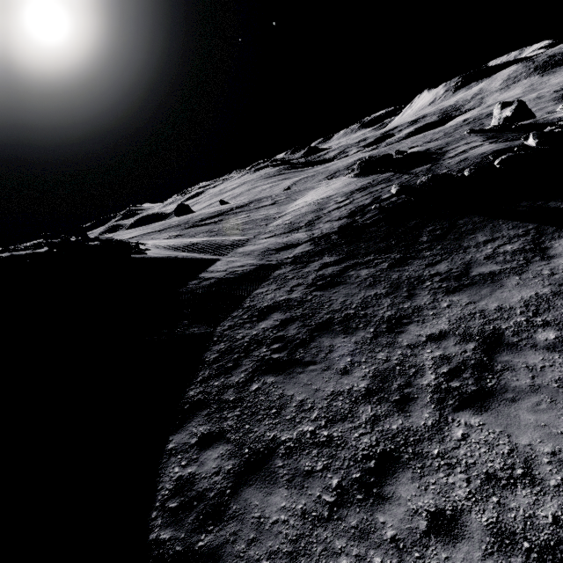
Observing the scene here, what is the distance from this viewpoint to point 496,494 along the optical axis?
4035 millimetres

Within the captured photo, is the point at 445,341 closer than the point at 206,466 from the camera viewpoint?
No

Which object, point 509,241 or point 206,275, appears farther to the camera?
point 206,275

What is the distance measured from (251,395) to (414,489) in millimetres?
3578

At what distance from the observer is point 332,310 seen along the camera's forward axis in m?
9.01

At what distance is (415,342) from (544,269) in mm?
4955

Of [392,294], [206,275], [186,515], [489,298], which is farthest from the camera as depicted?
[206,275]

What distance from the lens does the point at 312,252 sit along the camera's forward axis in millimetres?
14031

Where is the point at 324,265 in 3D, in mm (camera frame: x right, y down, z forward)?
(1879, -717, 12398)

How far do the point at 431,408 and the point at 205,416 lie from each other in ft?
15.4

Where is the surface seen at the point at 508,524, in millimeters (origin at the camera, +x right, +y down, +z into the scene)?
(3002, 3223, 3730)

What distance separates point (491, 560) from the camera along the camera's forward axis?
3482 millimetres

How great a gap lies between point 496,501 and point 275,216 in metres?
19.9

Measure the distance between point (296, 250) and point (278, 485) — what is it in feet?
37.5

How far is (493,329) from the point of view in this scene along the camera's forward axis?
6859 millimetres

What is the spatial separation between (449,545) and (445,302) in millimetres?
5978

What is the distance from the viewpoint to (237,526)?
4.32m

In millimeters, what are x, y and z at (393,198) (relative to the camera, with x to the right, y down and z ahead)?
(6580, -4877, 16516)

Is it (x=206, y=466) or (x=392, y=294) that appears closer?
(x=206, y=466)

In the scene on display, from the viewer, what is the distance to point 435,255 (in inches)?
428

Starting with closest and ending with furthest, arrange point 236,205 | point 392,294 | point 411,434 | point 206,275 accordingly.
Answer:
1. point 411,434
2. point 392,294
3. point 206,275
4. point 236,205

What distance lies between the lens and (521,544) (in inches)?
140

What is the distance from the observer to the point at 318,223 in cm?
1755
